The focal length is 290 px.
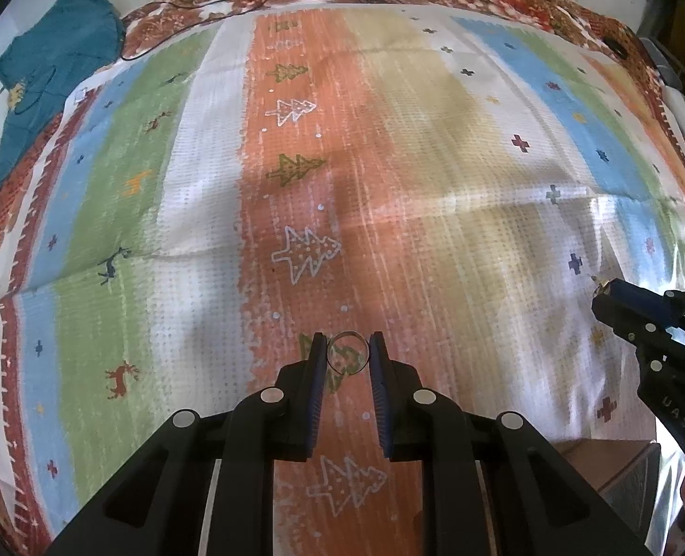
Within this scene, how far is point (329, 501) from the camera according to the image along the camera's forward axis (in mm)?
119

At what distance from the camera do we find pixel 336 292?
0.17m

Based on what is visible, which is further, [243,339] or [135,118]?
[135,118]

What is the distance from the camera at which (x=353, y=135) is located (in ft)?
0.66

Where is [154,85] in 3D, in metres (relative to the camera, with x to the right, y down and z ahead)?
(-0.239, -0.240, 0.244)

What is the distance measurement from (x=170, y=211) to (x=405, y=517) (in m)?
0.25

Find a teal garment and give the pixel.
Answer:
(55, 60)

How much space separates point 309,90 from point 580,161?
0.886 ft

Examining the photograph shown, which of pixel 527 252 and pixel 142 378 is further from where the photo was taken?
pixel 527 252

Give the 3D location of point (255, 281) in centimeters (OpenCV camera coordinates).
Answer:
(-5.1, 0.2, 16.5)

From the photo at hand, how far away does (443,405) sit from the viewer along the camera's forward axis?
0.225 feet

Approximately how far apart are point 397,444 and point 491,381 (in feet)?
0.37

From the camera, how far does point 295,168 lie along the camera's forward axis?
190 mm

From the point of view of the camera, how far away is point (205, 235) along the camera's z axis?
172 millimetres

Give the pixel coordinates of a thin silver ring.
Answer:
(348, 353)

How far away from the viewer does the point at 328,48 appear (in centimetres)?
24.7

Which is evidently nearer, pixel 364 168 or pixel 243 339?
pixel 243 339

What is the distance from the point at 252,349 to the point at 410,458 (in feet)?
0.37

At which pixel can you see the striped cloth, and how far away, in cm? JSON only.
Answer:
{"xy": [200, 207], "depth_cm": 18.0}

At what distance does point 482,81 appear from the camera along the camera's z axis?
0.745 feet
